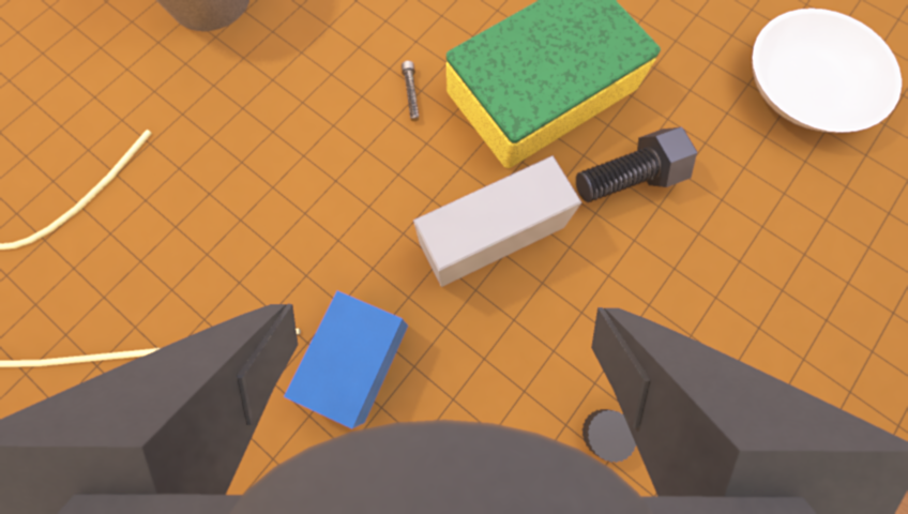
Measured against the claw, the bolt at (651,164) lies right.
Projected onto the approach axis, the distance from the fingertips to the point at (141,212) comes to 17.2 cm.
Measured at the fingertips, my distance to the sponge at (547,72) is 20.2 cm.
The horizontal and vertical correction to target the block at (347,360) is 5.1 cm to the left and 7.3 cm down.
For the fingers to point right at the bolt at (410,88), the wrist-cam view says move up.
Before approaching the cap at (608,435), the arm must first move 8.4 cm to the right and 11.4 cm down.
To grasp the bolt at (410,88), the jaws have to slide left.
The side offset from the fingertips to the bowl at (826,71) works out to 25.6 cm to the right.
